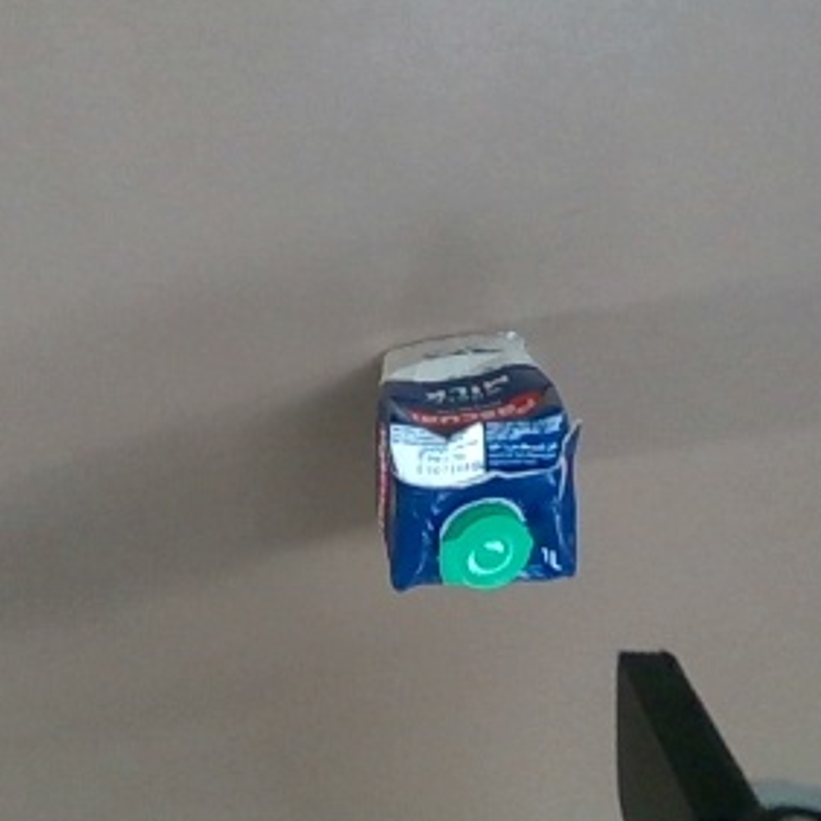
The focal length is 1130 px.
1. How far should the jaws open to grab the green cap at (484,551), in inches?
1.3
